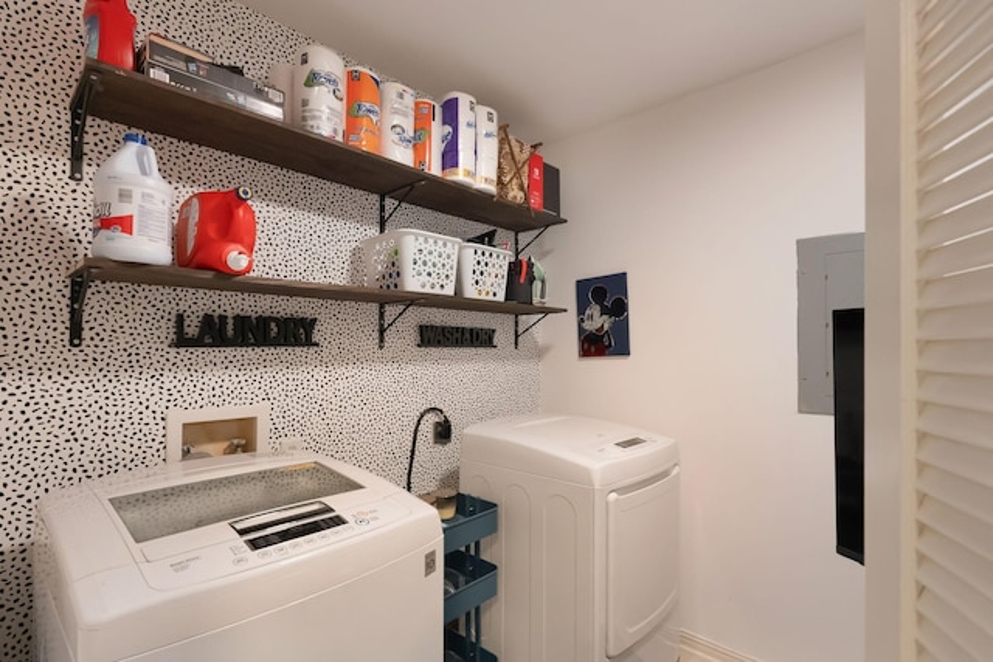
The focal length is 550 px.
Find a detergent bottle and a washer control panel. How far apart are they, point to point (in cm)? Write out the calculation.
Detergent bottle: pixel (132, 206), depth ≈ 114.7 cm
Washer control panel: pixel (270, 540), depth ≈ 104.0 cm
Difference across the image ≈ 73.1 cm
Depth difference = 114.7 - 104.0 = 10.7 cm
Total distance = √(difference across the image² + depth difference²) = √(73.1² + 10.7²) = 73.9 cm
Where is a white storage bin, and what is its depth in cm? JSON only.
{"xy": [411, 261], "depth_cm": 169.6}
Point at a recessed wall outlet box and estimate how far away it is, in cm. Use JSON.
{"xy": [217, 431], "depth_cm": 157.0}
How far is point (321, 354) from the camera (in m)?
1.787
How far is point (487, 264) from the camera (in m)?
1.946
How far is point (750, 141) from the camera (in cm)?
199.5
